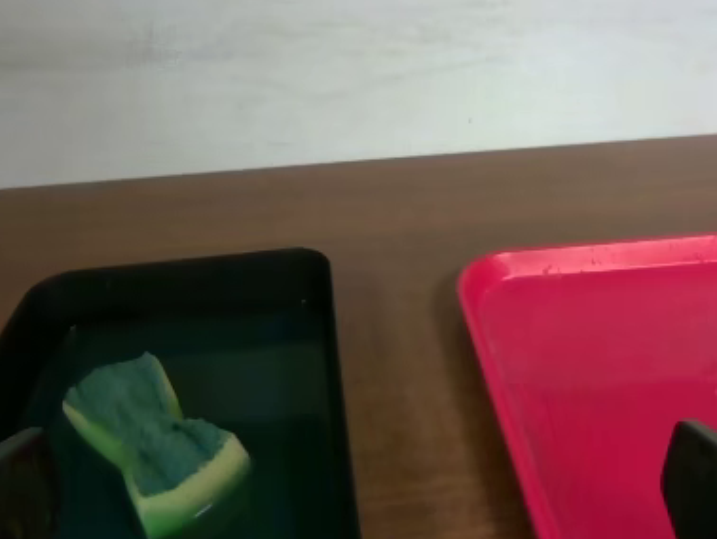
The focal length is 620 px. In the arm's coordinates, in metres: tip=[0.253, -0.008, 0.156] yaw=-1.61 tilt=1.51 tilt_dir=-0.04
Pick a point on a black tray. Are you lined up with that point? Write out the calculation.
Black tray: at (232, 315)
Where the gripper would land, going straight down: below the image
Error right in the image ≈ -0.099 m
Error up in the image ≈ 0.266 m
Image right, in the arm's axes = (cos(yaw), sin(yaw)) = (cos(-1.61), sin(-1.61)) = (-0.039, -0.999)
Image up, in the arm's axes = (-sin(yaw), cos(yaw)) = (0.999, -0.039)
Move = error right × image right + error up × image up = -0.099 × (-0.039, -0.999) + 0.266 × (0.999, -0.039) = (0.270, 0.089) m
New position = tip + move = (0.253, -0.008) + (0.270, 0.089) = (0.523, 0.081) m
Length of the move = √(0.270² + 0.089²) = 0.284 m
Lined up (within 0.02 m)? 0.284 ≥ 0.02, so no
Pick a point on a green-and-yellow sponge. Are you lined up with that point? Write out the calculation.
Green-and-yellow sponge: at (181, 458)
Where the gripper would land, going straight down: below the image
Error right in the image ≈ -0.092 m
Error up in the image ≈ 0.129 m
Image right, in the arm's axes = (cos(yaw), sin(yaw)) = (cos(-1.61), sin(-1.61)) = (-0.039, -0.999)
Image up, in the arm's axes = (-sin(yaw), cos(yaw)) = (0.999, -0.039)
Move = error right × image right + error up × image up = -0.092 × (-0.039, -0.999) + 0.129 × (0.999, -0.039) = (0.132, 0.087) m
New position = tip + move = (0.253, -0.008) + (0.132, 0.087) = (0.385, 0.079) m
Length of the move = √(0.132² + 0.087²) = 0.158 m
Lined up (within 0.02 m)? 0.158 ≥ 0.02, so no
